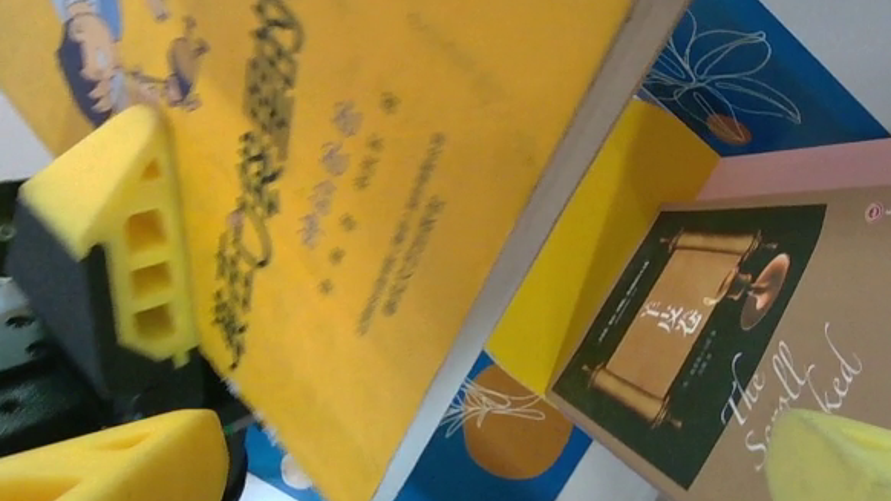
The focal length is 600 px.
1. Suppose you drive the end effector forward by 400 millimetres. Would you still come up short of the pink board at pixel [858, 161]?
No
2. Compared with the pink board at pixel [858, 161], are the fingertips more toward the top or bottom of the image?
Bottom
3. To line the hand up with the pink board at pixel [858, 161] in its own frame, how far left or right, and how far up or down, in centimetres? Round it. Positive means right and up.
(+18, -3)
